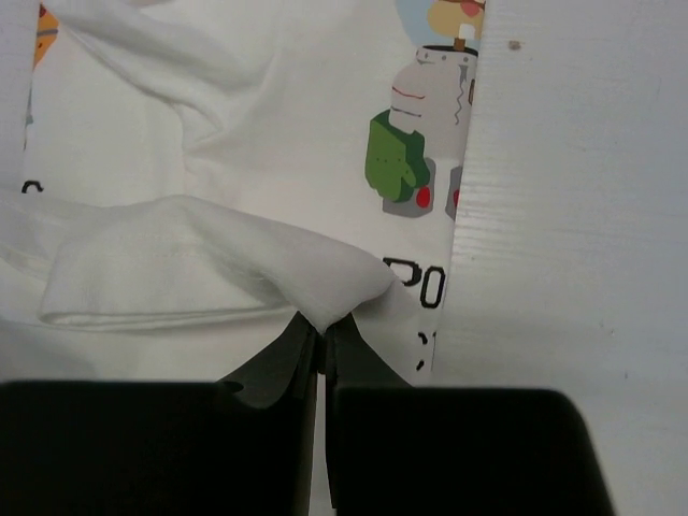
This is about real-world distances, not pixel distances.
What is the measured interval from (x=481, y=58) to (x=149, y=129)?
186 mm

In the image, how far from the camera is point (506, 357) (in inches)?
8.56

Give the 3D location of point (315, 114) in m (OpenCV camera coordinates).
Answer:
(-0.016, -0.081, 0.227)

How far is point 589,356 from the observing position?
0.214 meters

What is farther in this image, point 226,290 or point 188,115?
point 188,115

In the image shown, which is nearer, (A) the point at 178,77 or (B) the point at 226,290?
(B) the point at 226,290

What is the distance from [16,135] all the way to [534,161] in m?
0.292

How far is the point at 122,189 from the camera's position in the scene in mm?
237

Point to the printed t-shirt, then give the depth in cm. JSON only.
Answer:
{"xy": [247, 140], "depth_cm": 23.0}

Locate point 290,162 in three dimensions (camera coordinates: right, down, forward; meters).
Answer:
(-0.029, -0.055, 0.228)

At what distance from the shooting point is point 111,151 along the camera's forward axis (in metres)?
0.238

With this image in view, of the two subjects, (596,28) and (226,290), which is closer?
(226,290)

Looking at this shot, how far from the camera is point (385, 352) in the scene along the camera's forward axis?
0.220 meters

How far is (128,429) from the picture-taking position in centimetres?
3.2

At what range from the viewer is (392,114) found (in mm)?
223

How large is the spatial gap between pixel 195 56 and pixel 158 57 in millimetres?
21

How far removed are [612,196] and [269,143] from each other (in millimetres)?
182

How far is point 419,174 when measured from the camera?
22.0 cm
